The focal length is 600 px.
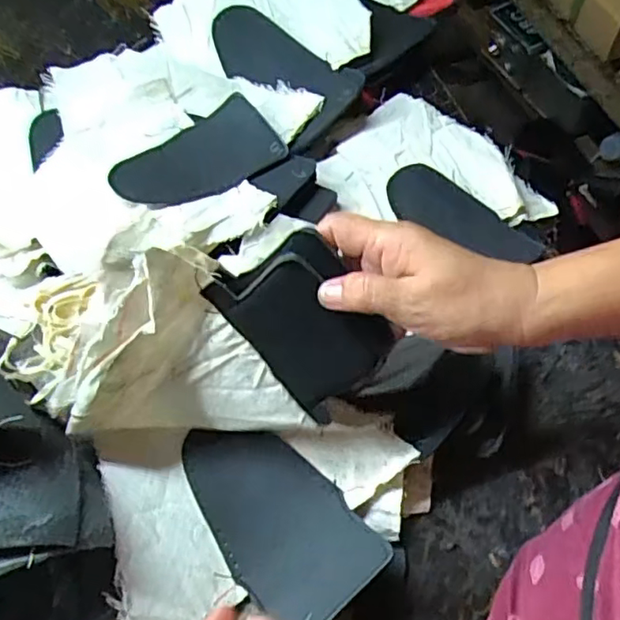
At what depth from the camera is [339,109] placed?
21.18 inches

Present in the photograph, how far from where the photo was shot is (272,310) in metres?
0.332

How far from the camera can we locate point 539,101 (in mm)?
1225

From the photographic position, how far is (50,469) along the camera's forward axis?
1.085 feet

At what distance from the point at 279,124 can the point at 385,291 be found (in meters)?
0.293

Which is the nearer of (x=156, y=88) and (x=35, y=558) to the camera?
(x=35, y=558)

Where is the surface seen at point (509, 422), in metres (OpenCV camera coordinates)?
(0.140, 0.079, 0.419)

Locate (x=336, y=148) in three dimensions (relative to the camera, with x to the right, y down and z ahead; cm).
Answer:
(2.4, -14.7, 54.2)

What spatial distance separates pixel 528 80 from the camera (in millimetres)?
1252

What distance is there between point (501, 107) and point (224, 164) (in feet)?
3.309

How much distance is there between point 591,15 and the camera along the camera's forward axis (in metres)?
0.959

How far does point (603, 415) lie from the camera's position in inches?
16.57

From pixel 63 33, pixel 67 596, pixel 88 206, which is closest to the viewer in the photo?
pixel 67 596

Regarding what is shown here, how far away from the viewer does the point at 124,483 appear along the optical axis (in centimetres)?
38.5

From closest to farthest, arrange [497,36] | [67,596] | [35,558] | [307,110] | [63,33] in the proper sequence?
[35,558]
[67,596]
[307,110]
[63,33]
[497,36]

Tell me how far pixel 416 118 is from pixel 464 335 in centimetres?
30.2

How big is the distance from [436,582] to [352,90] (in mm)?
397

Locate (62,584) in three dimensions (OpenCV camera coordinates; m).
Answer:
(-0.134, 0.149, 0.326)

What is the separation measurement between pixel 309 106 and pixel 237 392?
29.6cm

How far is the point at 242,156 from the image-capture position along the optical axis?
51.5 cm

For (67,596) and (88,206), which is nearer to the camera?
(67,596)

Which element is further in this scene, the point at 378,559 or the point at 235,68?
the point at 235,68

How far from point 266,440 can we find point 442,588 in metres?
0.147
